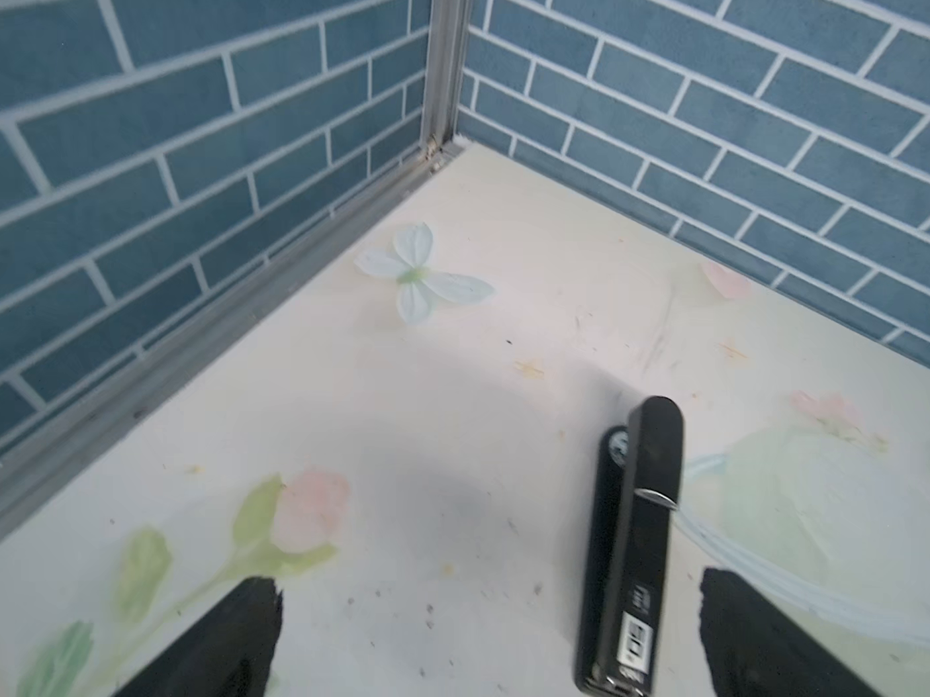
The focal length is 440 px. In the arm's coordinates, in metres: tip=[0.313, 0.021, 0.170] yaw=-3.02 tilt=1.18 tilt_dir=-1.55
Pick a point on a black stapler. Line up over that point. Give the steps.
Black stapler: at (641, 450)
Going straight down, the gripper lands at: (413, 656)
Gap right in the picture ≈ 0.114 m
Gap up in the picture ≈ 0.086 m
Picture right, in the arm's axes = (cos(yaw), sin(yaw)) = (cos(-3.02), sin(-3.02)) = (-0.993, -0.121)
Picture up, in the arm's axes = (-sin(yaw), cos(yaw)) = (0.121, -0.993)
Move = gap right × picture right + gap up × picture up = 0.114 × (-0.993, -0.121) + 0.086 × (0.121, -0.993) = (-0.103, -0.099) m
New position = tip + move = (0.313, 0.021) + (-0.103, -0.099) = (0.210, -0.078) m
Length of the move = √((-0.103)² + (-0.099)²) = 0.143 m
Lined up before the move (within 0.02 m)? 0.143 ≥ 0.02, so no
